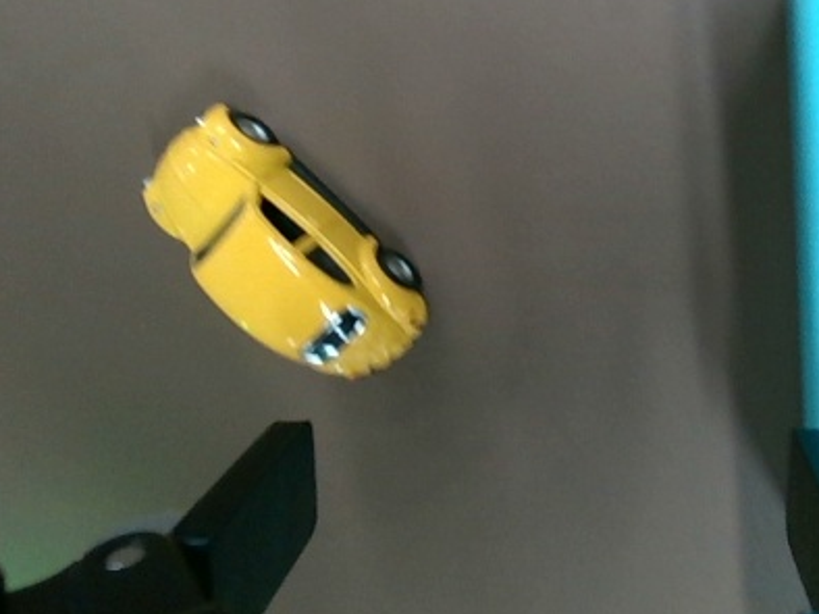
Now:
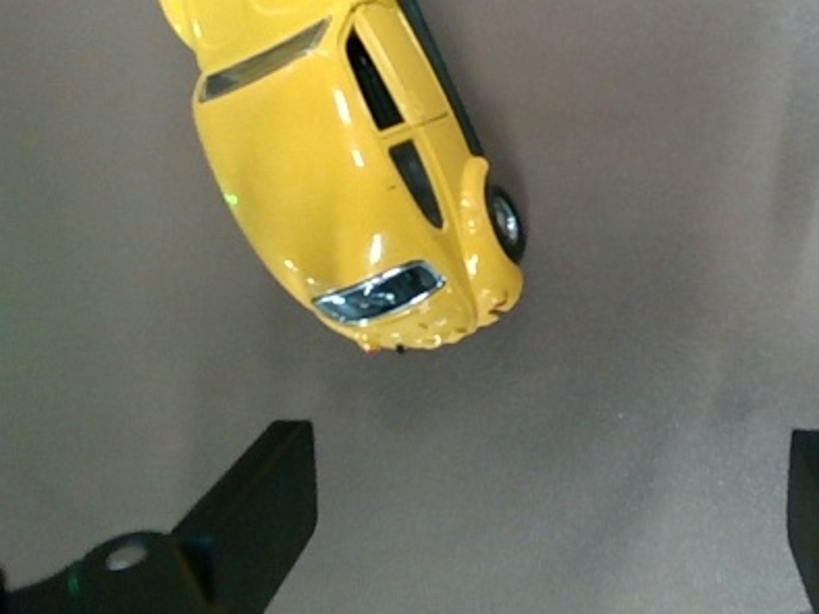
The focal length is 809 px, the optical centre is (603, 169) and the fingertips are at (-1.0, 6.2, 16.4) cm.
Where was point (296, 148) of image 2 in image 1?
[257, 274]
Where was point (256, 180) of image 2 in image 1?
[243, 300]
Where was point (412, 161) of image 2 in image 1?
[322, 255]
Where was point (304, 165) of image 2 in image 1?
[265, 282]
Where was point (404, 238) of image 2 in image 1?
[333, 300]
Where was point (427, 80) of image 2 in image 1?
[318, 205]
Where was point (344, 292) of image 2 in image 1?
[315, 345]
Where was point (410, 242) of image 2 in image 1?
[338, 301]
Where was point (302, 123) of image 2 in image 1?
[254, 259]
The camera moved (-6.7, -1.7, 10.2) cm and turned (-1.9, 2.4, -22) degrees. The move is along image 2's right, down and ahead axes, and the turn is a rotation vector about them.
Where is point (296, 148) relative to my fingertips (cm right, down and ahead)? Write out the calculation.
Same point in image 1: (257, 274)
Lens distortion: small
Corrected for the turn = (257, 274) rotated by (1.9, -2.4, 22) degrees = (208, 103)
Shift in x = 208 - 296 = -88 px
Pixels from centre = 208 - 603 = -395 px
Depth = (focal length * move right - pixels from centre * move ahead) / shift = (809 * (-6.7) - (-395) * 10.2) / (-88) = (-5420.3 - (-4029)) / (-88) = -1391.3 / (-88) = 15.8 cm
Right of the camera = (x - centre x) * depth / focal length = (296 - 603) * 15.8 / 809 = -6.0 cm
Down from the camera = (y - centre y) * depth / focal length = (148 - 169) * 15.8 / 809 = -0.4 cm
Offset = (right, down, depth) - fingertips = (-6.0, -0.4, 15.8) - (-1.0, 6.2, 16.4) = (-5.0, -6.6, -0.6) cm
If I closed now, would that point be between the fingertips? no
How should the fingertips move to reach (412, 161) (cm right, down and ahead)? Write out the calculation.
Same point in image 1: (322, 255)
Lens distortion: small
Corrected for the turn = (322, 255) rotated by (1.9, -2.4, 22) degrees = (278, 110)
Shift in x = 278 - 412 = -134 px
Pixels from centre = 278 - 603 = -325 px
Depth = (focal length * move right - pixels from centre * move ahead) / shift = (809 * (-6.7) - (-325) * 10.2) / (-134) = (-5420.3 - (-3315)) / (-134) = -2105.3 / (-134) = 15.7 cm
Right of the camera = (x - centre x) * depth / focal length = (412 - 603) * 15.7 / 809 = -3.7 cm
Down from the camera = (y - centre y) * depth / focal length = (161 - 169) * 15.7 / 809 = -0.2 cm
Offset = (right, down, depth) - fingertips = (-3.7, -0.2, 15.7) - (-1.0, 6.2, 16.4) = (-2.7, -6.4, -0.7) cm
If I closed now, would that point be between the fingertips? no
